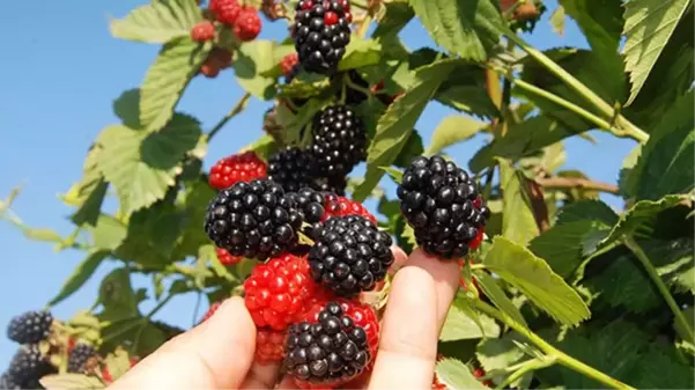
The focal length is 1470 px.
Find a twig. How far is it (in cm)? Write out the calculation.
Position in the image: (576, 184)
Endpoints: (535, 179), (619, 190)
Span in the image = √((619 - 535)² + (190 - 179)²) = 85 px
Real span ≈ 3.1 cm
Depth = focal length · real span / span in the image = 1470 · 3.1 / 85 = 53.6 cm
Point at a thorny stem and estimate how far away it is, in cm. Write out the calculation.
Position in the image: (581, 89)
Endpoints: (505, 31), (645, 141)
Span in the image = √((645 - 505)² + (141 - 31)²) = 178 px
Real span ≈ 5.6 cm
Depth = focal length · real span / span in the image = 1470 · 5.6 / 178 = 46.2 cm
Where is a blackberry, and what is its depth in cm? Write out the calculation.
Position in the image: (442, 206)
Endpoints: (418, 157), (465, 255)
Span in the image = √((465 - 418)² + (255 - 157)²) = 109 px
Real span ≈ 2.8 cm
Depth = focal length · real span / span in the image = 1470 · 2.8 / 109 = 37.8 cm
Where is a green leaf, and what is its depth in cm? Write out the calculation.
Position in the image: (400, 124)
Endpoints: (354, 198), (444, 60)
Span in the image = √((444 - 354)² + (198 - 60)²) = 165 px
Real span ≈ 5.1 cm
Depth = focal length · real span / span in the image = 1470 · 5.1 / 165 = 45.4 cm
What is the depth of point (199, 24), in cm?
55.2
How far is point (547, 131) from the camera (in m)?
0.496
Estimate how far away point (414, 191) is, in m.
0.378
